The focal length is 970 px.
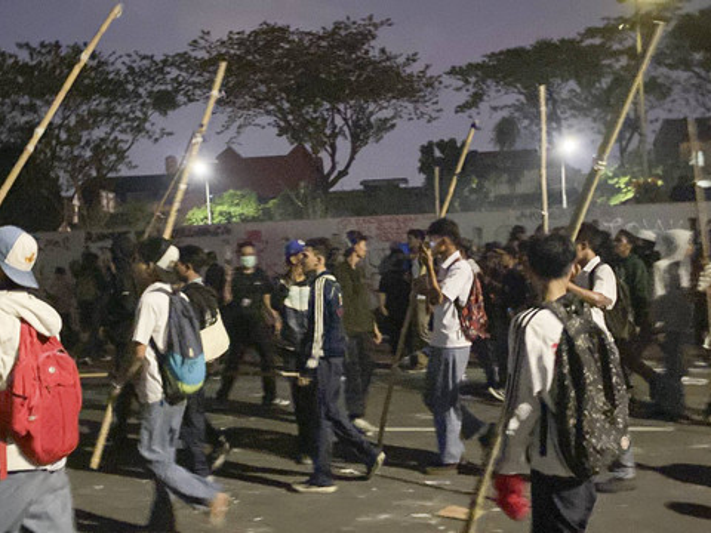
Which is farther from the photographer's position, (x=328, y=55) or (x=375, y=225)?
(x=328, y=55)

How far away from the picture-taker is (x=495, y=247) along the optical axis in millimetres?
13407

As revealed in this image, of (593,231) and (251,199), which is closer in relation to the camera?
(593,231)

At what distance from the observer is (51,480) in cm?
364

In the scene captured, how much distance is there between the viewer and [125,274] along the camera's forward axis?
11256 millimetres

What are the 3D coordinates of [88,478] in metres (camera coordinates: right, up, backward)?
(-2.13, -1.69, -7.62)

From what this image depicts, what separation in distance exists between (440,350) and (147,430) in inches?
108

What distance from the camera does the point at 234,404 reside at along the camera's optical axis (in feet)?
35.8

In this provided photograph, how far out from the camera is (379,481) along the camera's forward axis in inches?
294

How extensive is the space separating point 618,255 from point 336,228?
1424 centimetres

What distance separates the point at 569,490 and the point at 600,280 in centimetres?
393

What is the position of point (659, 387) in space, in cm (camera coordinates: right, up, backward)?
(300, -119, -974)

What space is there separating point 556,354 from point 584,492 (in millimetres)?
607

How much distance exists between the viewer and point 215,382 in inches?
502

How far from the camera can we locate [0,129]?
35.8 metres

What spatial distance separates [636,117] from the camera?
47.0 m

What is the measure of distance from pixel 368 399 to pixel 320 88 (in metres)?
28.6

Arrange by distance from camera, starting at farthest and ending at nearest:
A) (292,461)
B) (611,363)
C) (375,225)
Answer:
(375,225) → (292,461) → (611,363)

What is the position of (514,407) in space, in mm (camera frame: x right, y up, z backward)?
(691, -615, -4258)

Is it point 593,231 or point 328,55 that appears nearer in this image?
point 593,231

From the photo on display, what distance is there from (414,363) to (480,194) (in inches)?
1544

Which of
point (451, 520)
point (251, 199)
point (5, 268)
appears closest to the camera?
point (5, 268)

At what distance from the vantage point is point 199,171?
47524 mm
